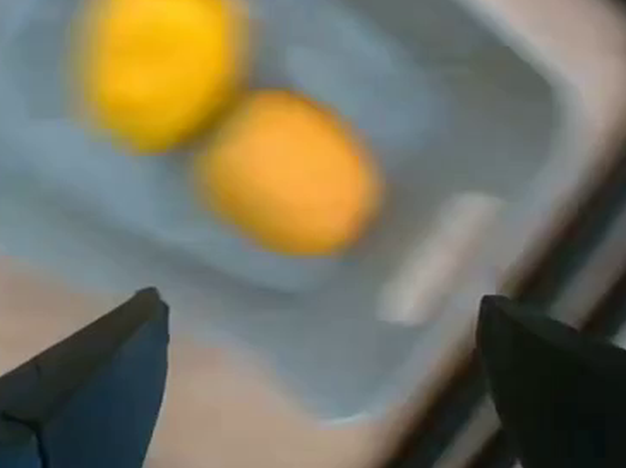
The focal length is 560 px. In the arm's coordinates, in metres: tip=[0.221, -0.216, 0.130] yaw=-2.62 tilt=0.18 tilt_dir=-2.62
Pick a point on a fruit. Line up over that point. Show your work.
Fruit: pixel (288, 182)
Spot straight below the gripper: (266, 188)
Error right in the picture ≈ 0.008 m
Error up in the picture ≈ 0.001 m
Picture right, in the arm's axes = (cos(yaw), sin(yaw)) = (cos(-2.62), sin(-2.62)) = (-0.867, -0.498)
Picture up, in the arm's axes = (-sin(yaw), cos(yaw)) = (0.498, -0.867)
Move = error right × picture right + error up × picture up = 0.008 × (-0.867, -0.498) + 0.001 × (0.498, -0.867) = (-0.006, -0.005) m
Goal = tip + move = (0.221, -0.216) + (-0.006, -0.005) = (0.215, -0.221) m
Distance to move = √((-0.006)² + (-0.005)²) = 0.008 m
Lined up before moving (within 0.02 m)? 0.008 < 0.02, so yes
